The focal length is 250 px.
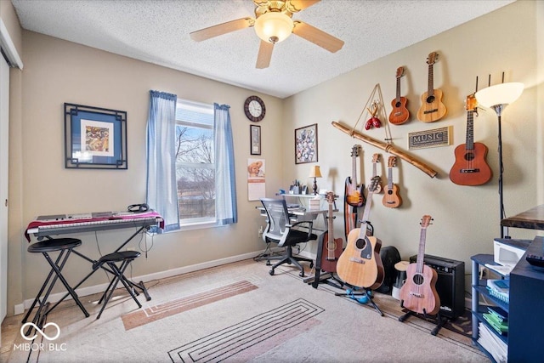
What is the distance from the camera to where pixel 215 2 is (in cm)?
207

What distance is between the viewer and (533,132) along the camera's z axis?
2.05 meters

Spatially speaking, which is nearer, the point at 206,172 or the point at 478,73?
the point at 478,73

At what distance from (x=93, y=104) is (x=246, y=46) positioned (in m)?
1.79

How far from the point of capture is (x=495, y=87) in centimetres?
194

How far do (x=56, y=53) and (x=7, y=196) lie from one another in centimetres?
148

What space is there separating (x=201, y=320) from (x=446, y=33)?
3555 millimetres

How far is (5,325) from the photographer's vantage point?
211cm

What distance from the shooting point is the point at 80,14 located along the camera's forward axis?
2.21m

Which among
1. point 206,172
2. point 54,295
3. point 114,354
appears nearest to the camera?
point 114,354

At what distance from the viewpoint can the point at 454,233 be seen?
8.05 ft

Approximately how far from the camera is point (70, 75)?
104 inches

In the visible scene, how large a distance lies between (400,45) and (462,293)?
8.32 feet

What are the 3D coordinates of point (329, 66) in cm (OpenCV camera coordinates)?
(74, -148, 326)

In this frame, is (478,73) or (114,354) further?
(478,73)

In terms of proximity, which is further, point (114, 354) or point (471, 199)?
point (471, 199)

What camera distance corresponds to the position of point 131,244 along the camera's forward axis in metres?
2.97

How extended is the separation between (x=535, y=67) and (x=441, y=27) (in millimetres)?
848

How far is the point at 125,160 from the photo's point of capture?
9.62 ft

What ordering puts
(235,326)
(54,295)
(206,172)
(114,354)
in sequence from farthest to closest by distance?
(206,172) → (54,295) → (235,326) → (114,354)

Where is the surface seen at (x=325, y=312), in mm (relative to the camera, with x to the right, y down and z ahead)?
(490, 1189, 2295)

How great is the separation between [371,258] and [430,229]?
0.75 meters

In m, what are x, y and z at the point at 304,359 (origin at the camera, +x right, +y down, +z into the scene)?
(0.22, 1.19, 1.69)
